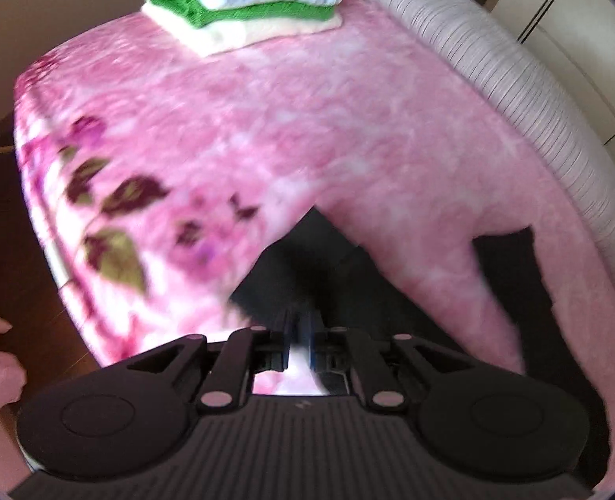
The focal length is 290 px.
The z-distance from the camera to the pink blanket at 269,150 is 11.6 inches.
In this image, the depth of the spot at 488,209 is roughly 15.1 inches.
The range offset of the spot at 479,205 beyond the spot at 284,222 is 4.3 inches.
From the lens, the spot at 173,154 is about 10.1 inches away.
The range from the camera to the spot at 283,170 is 11.4 inches.
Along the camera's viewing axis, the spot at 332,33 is 17.9 inches out.
